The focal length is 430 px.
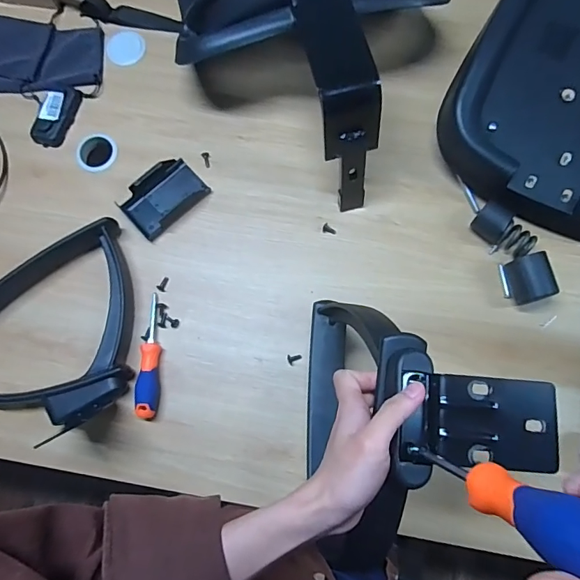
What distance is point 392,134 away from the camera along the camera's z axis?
2.327ft

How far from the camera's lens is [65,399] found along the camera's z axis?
1.988 ft

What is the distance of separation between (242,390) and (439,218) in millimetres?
409

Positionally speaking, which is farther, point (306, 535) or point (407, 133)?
point (407, 133)

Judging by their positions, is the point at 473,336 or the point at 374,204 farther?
the point at 374,204

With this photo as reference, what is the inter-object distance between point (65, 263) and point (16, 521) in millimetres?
474

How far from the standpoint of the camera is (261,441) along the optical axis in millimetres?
615

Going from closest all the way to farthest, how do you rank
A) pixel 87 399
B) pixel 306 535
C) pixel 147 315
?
pixel 306 535 < pixel 87 399 < pixel 147 315

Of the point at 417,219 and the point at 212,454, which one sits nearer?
the point at 212,454

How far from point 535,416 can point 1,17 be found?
105.6 centimetres

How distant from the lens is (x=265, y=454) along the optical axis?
608 millimetres

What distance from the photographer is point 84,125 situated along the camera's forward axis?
30.38 inches

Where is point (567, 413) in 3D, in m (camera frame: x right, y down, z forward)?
(0.400, 0.180, 0.608)

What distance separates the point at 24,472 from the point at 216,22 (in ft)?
4.827

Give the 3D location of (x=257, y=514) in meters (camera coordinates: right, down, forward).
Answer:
(-0.025, 0.171, 0.317)

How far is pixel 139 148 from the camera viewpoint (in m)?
0.762

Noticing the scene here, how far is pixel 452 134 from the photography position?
0.662 m

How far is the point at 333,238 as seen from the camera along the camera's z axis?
2.285ft

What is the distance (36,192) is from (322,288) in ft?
1.670

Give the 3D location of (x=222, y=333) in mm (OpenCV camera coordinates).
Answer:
(-104, 69, 665)

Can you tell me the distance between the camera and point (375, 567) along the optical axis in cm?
45.9

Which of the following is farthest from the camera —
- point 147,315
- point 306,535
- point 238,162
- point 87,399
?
point 238,162

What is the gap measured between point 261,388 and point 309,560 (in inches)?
10.47
